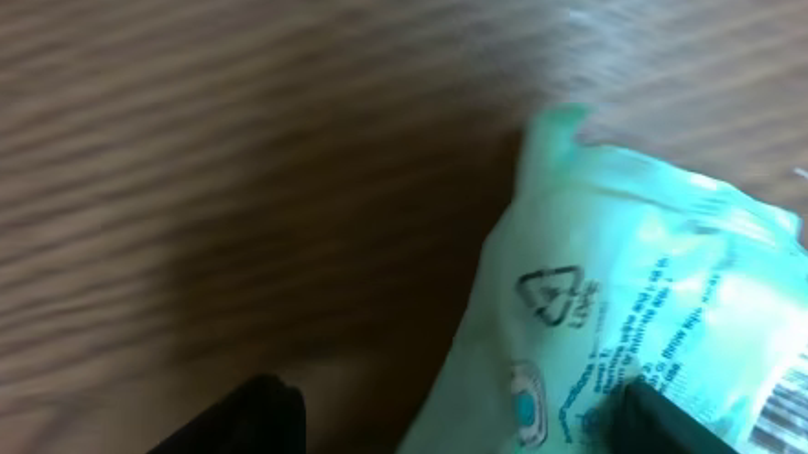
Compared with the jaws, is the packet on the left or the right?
Right
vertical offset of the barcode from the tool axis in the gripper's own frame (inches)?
0.2 inches up
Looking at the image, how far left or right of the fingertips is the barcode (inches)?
2.1 inches right
